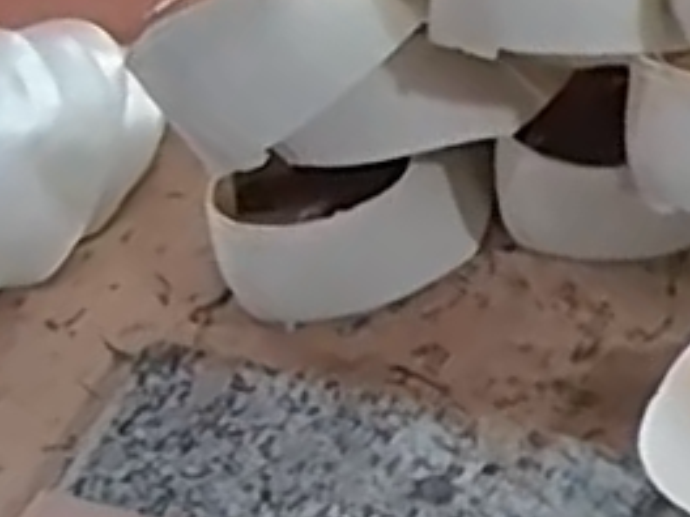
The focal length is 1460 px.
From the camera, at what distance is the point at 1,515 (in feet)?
1.866

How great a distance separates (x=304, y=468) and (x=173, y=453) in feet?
0.174

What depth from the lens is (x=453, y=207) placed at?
65.6cm

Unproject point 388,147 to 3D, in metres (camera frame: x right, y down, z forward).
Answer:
(0.018, -0.047, 0.623)

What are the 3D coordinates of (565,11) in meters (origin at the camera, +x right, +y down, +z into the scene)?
(0.085, -0.095, 0.566)

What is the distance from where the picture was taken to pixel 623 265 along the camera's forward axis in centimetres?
64.9

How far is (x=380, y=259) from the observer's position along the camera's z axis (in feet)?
2.090

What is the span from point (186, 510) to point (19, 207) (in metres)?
0.183

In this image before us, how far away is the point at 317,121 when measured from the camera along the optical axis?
582mm

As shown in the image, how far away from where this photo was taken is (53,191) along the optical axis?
2.197ft

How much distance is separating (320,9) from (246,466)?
0.600 ft

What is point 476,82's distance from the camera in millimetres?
637

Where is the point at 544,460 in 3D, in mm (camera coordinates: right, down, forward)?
(76, 77, 550)

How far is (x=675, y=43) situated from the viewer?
0.598 metres

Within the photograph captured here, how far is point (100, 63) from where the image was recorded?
71.1 centimetres
